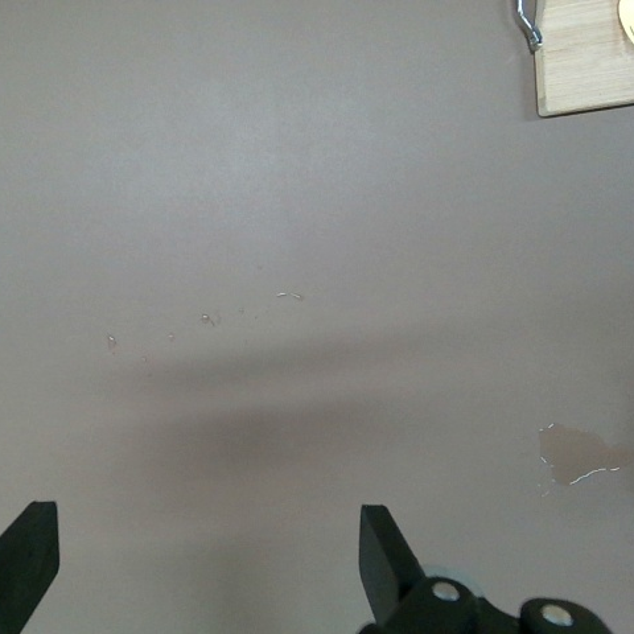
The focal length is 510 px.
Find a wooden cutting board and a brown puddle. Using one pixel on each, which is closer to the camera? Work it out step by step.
Wooden cutting board: at (589, 69), depth: about 47.8 cm
Brown puddle: at (575, 455), depth: about 54.2 cm
Compare the depths: 47.8 < 54.2
Answer: wooden cutting board
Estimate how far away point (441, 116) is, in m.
0.495
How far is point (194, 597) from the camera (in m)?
0.588
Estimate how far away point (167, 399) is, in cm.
55.2
